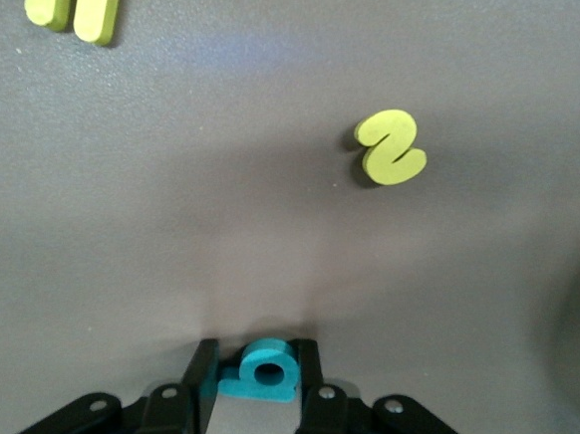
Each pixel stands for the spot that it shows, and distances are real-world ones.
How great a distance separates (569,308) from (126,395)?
186 mm

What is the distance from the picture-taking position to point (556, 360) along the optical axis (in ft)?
0.525

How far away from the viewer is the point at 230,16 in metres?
0.124

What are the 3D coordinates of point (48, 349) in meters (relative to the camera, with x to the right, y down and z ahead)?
(-0.098, 0.054, 0.153)

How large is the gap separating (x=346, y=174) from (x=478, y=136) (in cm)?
4.8

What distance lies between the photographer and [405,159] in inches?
5.10

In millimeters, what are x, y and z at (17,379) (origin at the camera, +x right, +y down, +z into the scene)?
(-114, 68, 157)

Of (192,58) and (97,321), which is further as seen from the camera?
(97,321)

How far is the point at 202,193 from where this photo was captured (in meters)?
0.139

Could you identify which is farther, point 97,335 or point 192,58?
point 97,335

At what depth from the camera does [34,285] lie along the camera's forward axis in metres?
0.146

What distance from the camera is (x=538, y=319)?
0.155 meters

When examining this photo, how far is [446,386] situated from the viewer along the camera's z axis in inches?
6.39

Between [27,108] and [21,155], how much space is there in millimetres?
17

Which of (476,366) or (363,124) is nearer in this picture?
(363,124)

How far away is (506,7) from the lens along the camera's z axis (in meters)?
0.126

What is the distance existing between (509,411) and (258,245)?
0.133 m

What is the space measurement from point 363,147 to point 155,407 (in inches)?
4.16

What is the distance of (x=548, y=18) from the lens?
127mm

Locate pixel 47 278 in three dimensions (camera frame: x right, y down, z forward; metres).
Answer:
(-0.093, 0.024, 0.145)

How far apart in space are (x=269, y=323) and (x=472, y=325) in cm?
8.2
